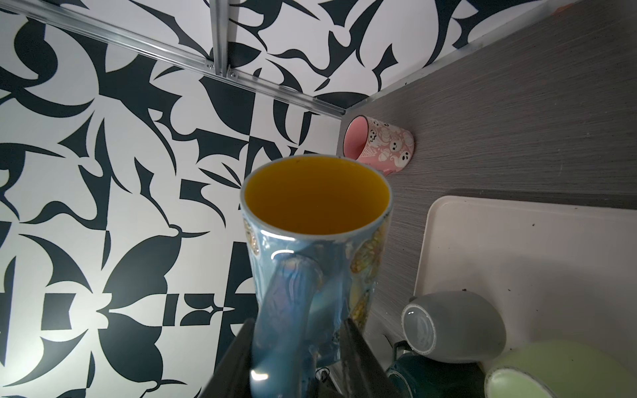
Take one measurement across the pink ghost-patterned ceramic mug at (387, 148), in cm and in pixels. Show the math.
Real size ≈ 13.9 cm
Endpoints: (347, 129), (410, 159)
Size in the image = sqrt((410 - 347)^2 + (159 - 129)^2) = 70 px
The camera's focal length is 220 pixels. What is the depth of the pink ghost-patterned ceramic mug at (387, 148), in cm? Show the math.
Distance = focal length * real size / size in the image = 220 * 13.9 / 70 = 43.7 cm
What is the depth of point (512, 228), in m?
0.283
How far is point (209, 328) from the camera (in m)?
0.724
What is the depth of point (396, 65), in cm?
49.7
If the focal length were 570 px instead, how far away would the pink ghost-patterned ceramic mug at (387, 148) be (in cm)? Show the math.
Distance = focal length * real size / size in the image = 570 * 13.9 / 70 = 113.2 cm
